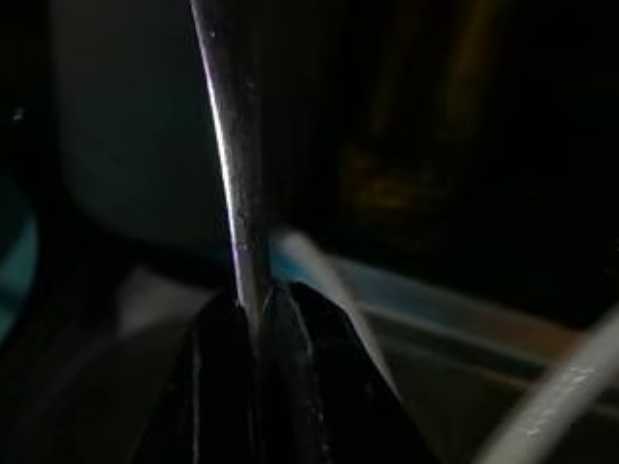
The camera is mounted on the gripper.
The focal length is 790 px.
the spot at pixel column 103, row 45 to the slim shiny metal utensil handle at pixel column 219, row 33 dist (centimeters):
18.0
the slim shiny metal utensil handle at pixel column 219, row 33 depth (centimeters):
11.2
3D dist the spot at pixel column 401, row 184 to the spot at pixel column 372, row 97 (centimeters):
4.3
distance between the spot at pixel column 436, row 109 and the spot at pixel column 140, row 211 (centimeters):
12.9
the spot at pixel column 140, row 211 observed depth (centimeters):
31.3
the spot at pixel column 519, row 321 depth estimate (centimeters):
34.3
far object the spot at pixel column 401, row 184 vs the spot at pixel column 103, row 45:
spot at pixel column 401, row 184
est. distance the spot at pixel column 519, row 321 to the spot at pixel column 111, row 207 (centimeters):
17.7
